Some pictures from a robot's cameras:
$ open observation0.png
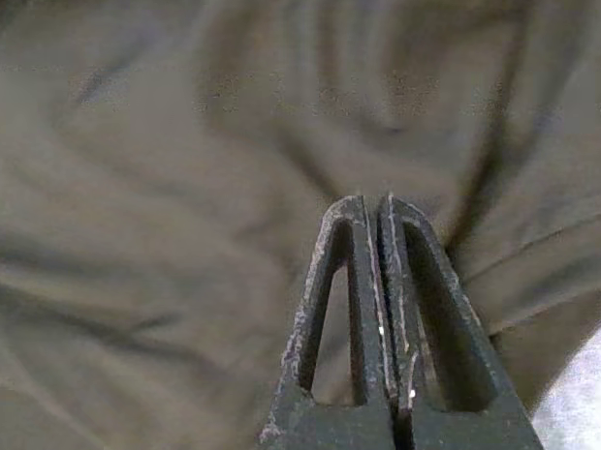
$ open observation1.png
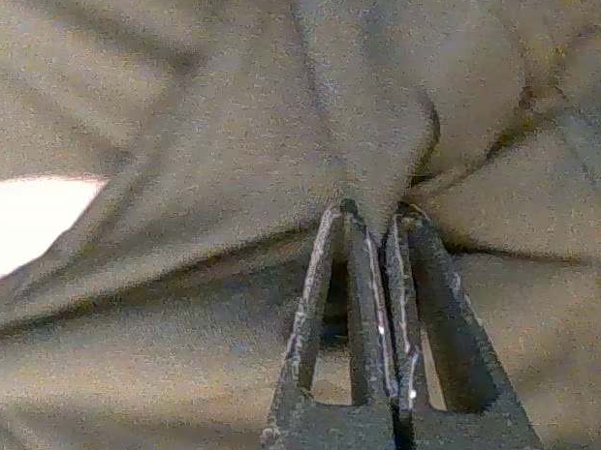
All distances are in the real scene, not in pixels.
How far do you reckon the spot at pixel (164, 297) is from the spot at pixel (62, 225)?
About 0.030 m
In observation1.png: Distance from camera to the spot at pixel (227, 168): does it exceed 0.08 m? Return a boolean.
True
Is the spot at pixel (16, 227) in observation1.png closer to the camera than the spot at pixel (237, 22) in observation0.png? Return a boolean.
True
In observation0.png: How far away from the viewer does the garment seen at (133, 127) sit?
About 0.201 m
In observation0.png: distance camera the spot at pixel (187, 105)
About 0.193 m
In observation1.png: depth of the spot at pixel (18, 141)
About 0.147 m
